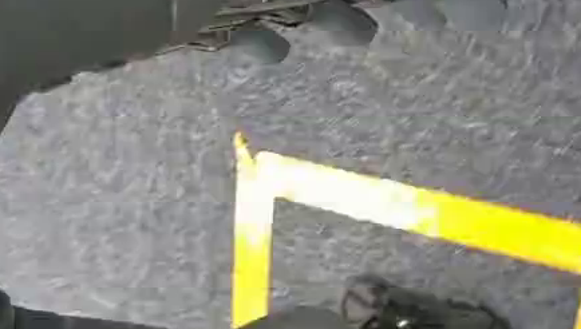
The camera's distance to the surface at (210, 98) comes out to 87.4 cm.
Between the surface at (473, 175) and the surface at (10, 193), the more distant from the lens is the surface at (10, 193).
Looking through the camera, the surface at (68, 250) is about 113.2 cm away.
The distance from the surface at (10, 193) to the surface at (473, 175) is 91.5 cm.
